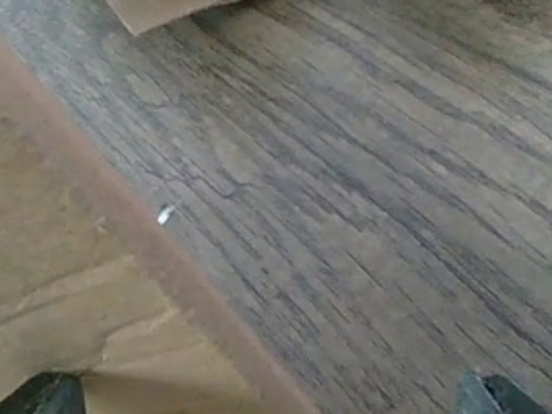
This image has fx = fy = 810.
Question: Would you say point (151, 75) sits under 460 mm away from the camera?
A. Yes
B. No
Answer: A.

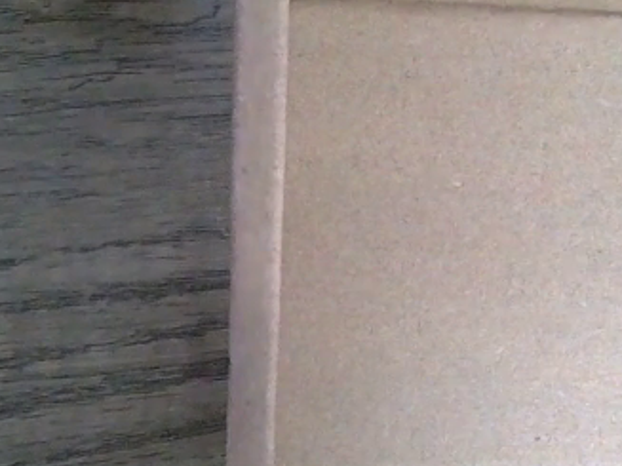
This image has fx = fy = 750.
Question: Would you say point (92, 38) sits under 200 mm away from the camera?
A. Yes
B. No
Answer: A.

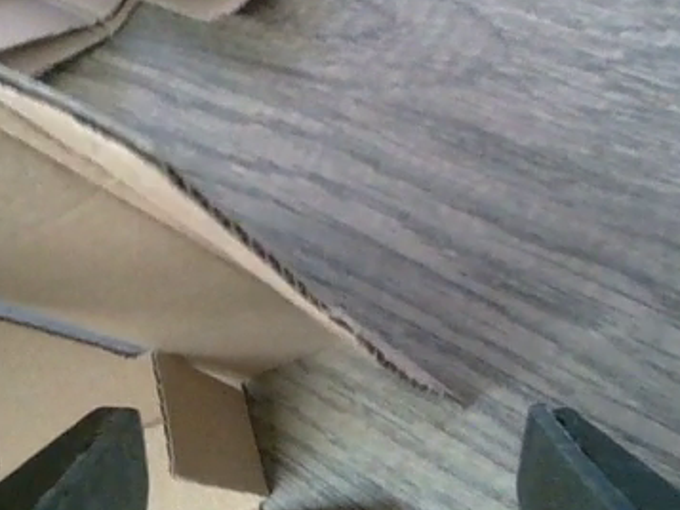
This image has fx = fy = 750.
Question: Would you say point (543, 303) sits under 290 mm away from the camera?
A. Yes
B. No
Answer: A.

